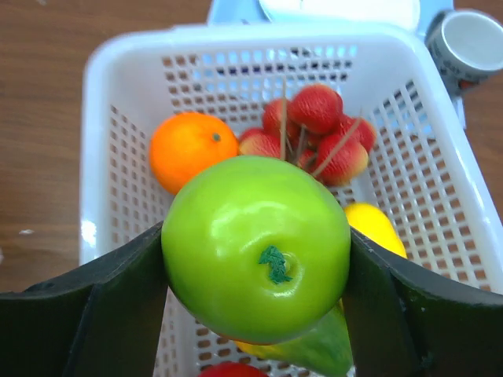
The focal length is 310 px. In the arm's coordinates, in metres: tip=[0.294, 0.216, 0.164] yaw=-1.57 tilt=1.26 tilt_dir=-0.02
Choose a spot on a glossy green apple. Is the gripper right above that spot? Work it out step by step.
Glossy green apple: at (256, 247)
Spot straight below the gripper: (254, 230)
Error right in the picture ≈ -0.002 m
Error up in the picture ≈ -0.018 m
Picture right, in the arm's axes = (cos(yaw), sin(yaw)) = (cos(-1.57), sin(-1.57)) = (0.001, -1.000)
Picture up, in the arm's axes = (-sin(yaw), cos(yaw)) = (1.000, 0.001)
Move = error right × picture right + error up × picture up = -0.002 × (0.001, -1.000) + (-0.018) × (1.000, 0.001) = (-0.018, 0.002) m
Target = tip + move = (0.294, 0.216) + (-0.018, 0.002) = (0.276, 0.218) m
Distance to move = √((-0.018)² + 0.002²) = 0.018 m
Lined up (within 0.02 m)? 0.018 < 0.02, so yes
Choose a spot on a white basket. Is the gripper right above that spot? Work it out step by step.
White basket: at (97, 157)
Spot straight below the gripper: (254, 230)
Error right in the picture ≈ -0.098 m
Error up in the picture ≈ 0.055 m
Picture right, in the arm's axes = (cos(yaw), sin(yaw)) = (cos(-1.57), sin(-1.57)) = (0.001, -1.000)
Picture up, in the arm's axes = (-sin(yaw), cos(yaw)) = (1.000, 0.001)
Move = error right × picture right + error up × picture up = -0.098 × (0.001, -1.000) + 0.055 × (1.000, 0.001) = (0.055, 0.098) m
Target = tip + move = (0.294, 0.216) + (0.055, 0.098) = (0.349, 0.314) m
Distance to move = √(0.055² + 0.098²) = 0.112 m
Lined up (within 0.02 m)? 0.112 ≥ 0.02, so no
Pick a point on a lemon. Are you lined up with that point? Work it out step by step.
Lemon: at (377, 228)
Spot straight below the gripper: (254, 230)
Error right in the picture ≈ 0.099 m
Error up in the picture ≈ 0.024 m
Picture right, in the arm's axes = (cos(yaw), sin(yaw)) = (cos(-1.57), sin(-1.57)) = (0.001, -1.000)
Picture up, in the arm's axes = (-sin(yaw), cos(yaw)) = (1.000, 0.001)
Move = error right × picture right + error up × picture up = 0.099 × (0.001, -1.000) + 0.024 × (1.000, 0.001) = (0.024, -0.099) m
Target = tip + move = (0.294, 0.216) + (0.024, -0.099) = (0.318, 0.117) m
Distance to move = √(0.024² + (-0.099)²) = 0.102 m
Lined up (within 0.02 m)? 0.102 ≥ 0.02, so no
